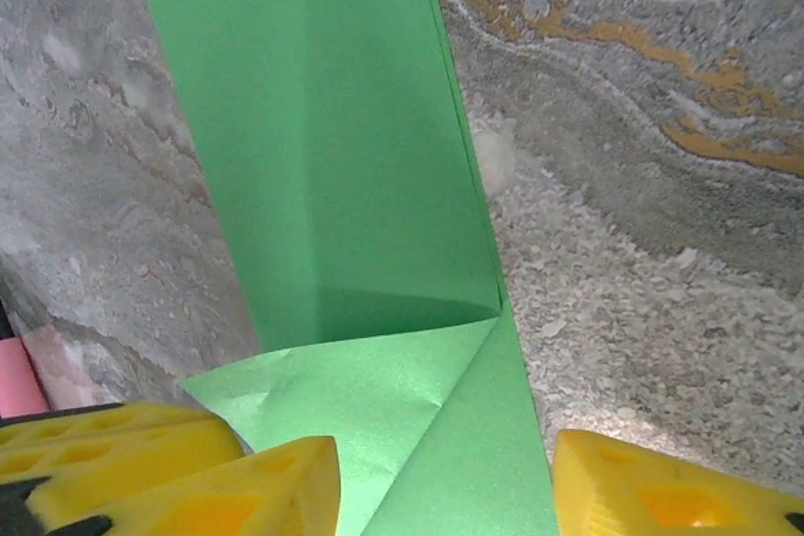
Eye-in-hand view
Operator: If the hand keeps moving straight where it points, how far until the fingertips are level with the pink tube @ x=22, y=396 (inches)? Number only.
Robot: 9.5
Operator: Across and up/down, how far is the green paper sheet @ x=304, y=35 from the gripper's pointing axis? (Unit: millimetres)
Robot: left 33, up 65
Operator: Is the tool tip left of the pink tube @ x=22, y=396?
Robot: No
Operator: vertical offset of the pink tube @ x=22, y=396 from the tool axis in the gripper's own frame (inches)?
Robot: down 7.4
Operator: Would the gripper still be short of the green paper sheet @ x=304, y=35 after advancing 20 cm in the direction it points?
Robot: No
